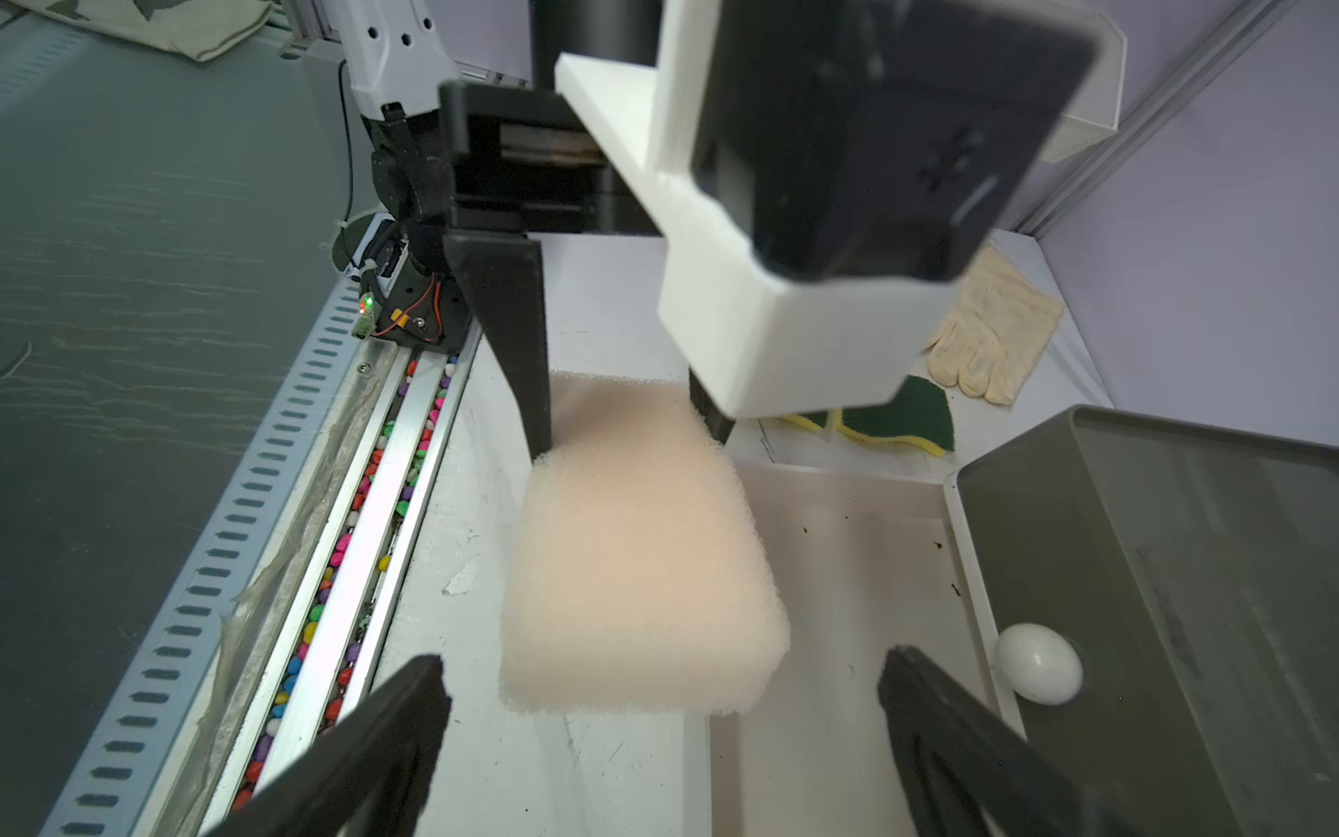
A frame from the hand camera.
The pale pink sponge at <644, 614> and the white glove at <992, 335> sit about 61.0 cm from each other.
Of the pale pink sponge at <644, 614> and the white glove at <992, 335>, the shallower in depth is the pale pink sponge.
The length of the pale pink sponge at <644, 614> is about 9.8 cm.
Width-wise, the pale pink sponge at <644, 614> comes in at 6.5 cm.
